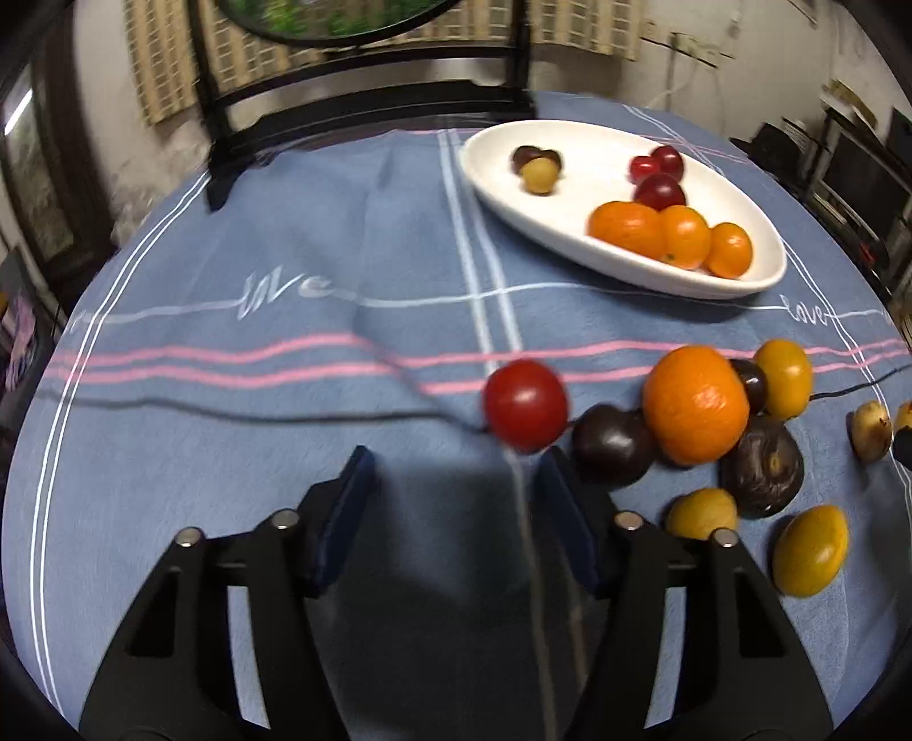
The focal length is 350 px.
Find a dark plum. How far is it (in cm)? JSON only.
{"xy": [611, 452], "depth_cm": 10.4}
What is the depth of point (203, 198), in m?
0.28
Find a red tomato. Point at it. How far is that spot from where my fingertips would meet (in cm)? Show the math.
Where the fingertips would meet: at (455, 453), depth: about 13.1 cm
Red tomato: at (525, 402), depth: about 11.1 cm
Forward = object depth - fingertip depth = 11.1 - 13.1 = -2.0 cm
Right of the fingertips: about 2.3 cm
Down from the fingertips: about -2.2 cm
Straight-line distance = sqrt(forward^2 + right^2 + down^2) = sqrt((-2.0)^2 + 2.3^2 + (-2.2)^2) = 3.8 cm
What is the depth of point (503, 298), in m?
0.17
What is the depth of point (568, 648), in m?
0.08
